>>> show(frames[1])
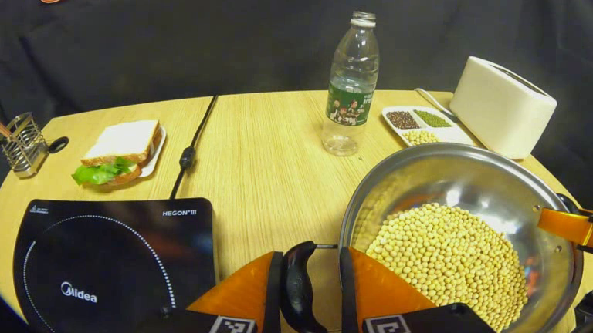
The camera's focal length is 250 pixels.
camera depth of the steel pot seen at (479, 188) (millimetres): 243
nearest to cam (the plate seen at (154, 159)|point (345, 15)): plate seen at (154, 159)
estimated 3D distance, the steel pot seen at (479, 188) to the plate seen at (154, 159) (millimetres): 446
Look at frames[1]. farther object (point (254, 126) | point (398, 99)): point (398, 99)
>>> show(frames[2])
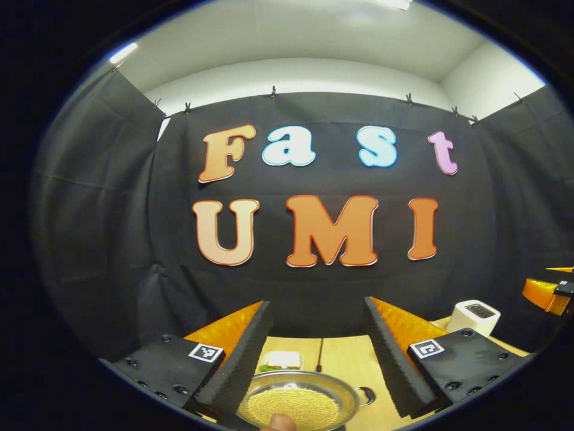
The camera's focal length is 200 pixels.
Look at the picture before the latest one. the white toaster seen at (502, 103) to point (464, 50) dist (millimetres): 350
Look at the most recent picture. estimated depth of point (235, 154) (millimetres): 839
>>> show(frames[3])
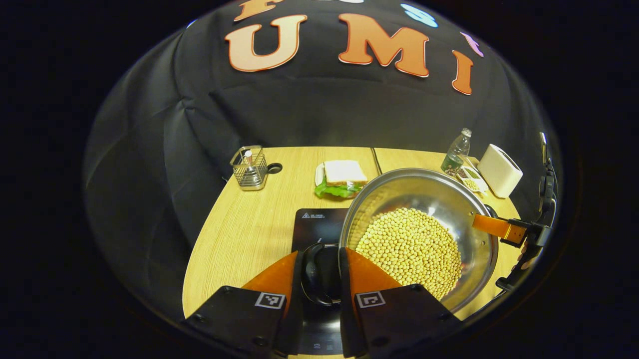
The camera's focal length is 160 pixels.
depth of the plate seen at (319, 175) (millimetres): 470
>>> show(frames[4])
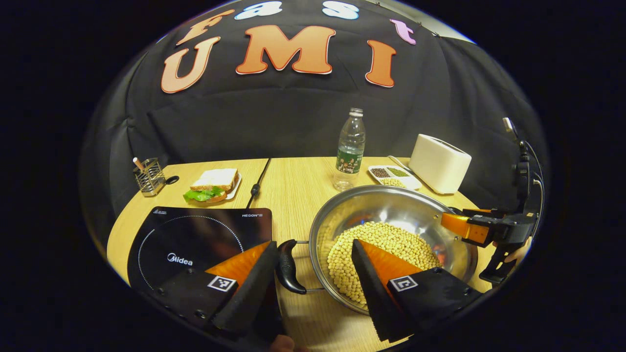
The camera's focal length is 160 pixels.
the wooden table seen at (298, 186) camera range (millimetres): 417
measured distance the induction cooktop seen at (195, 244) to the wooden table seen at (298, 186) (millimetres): 300
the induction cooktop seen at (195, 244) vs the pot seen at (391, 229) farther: pot
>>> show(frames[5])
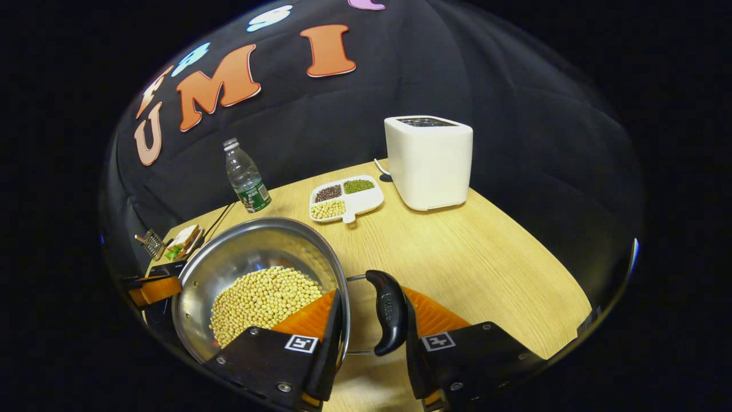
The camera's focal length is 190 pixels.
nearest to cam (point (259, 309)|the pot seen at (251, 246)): point (259, 309)
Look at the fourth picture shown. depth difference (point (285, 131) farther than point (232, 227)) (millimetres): 360
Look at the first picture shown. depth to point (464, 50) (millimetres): 524
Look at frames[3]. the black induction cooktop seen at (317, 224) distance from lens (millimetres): 286
